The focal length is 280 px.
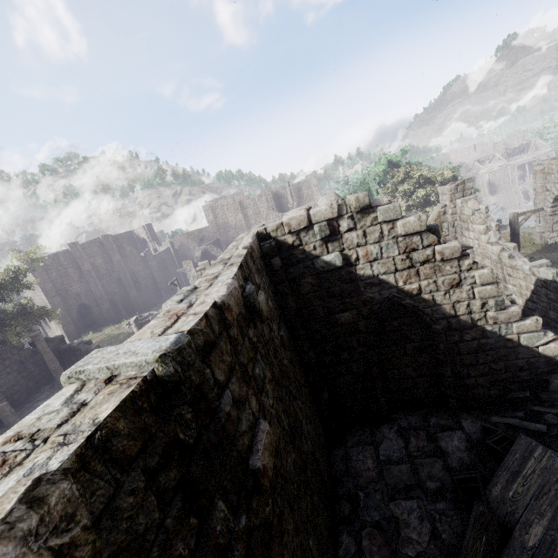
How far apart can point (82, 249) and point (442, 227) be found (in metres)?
42.9

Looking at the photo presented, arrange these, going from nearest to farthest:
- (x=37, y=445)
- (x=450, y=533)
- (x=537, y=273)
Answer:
(x=37, y=445) < (x=450, y=533) < (x=537, y=273)

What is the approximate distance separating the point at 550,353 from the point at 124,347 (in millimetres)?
10219

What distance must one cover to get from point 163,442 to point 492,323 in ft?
28.2

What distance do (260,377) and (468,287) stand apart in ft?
20.6

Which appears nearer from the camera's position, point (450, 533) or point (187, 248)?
point (450, 533)

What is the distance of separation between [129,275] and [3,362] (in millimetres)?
26623

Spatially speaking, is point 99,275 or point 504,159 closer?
point 99,275

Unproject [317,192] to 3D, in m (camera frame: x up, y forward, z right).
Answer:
(15.19, 48.84, 6.79)

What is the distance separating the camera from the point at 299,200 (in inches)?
2207

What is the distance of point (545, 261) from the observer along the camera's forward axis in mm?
10891

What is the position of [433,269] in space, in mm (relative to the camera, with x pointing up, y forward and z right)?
(234, 7129, 3954)

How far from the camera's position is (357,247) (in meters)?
7.07

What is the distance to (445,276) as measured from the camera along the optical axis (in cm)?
714

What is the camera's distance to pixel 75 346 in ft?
67.6

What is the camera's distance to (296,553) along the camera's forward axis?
351 cm

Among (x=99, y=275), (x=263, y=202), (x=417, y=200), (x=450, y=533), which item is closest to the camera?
(x=450, y=533)

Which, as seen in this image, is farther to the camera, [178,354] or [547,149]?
[547,149]

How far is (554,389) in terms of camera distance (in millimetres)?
7516

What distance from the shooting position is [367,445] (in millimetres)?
8219

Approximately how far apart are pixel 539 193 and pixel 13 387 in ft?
129

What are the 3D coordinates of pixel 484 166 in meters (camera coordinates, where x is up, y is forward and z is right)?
(28.88, 71.38, 52.53)

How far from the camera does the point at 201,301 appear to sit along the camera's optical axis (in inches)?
117
